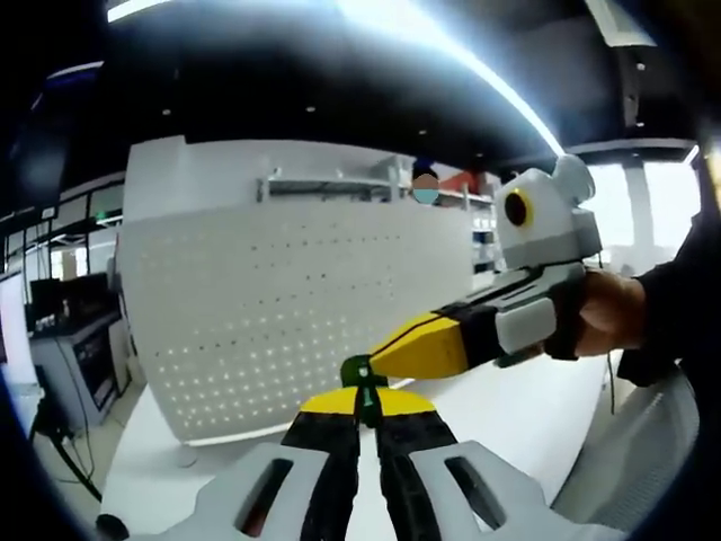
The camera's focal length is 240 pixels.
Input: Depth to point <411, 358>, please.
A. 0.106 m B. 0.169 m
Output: A
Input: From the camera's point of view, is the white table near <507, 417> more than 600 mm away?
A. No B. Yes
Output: A
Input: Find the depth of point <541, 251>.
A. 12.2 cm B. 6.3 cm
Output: A
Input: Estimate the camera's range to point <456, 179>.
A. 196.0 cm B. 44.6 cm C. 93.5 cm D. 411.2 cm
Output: D
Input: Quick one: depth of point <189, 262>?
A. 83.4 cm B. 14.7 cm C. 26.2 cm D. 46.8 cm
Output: C
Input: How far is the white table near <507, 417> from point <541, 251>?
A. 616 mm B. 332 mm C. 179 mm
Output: B
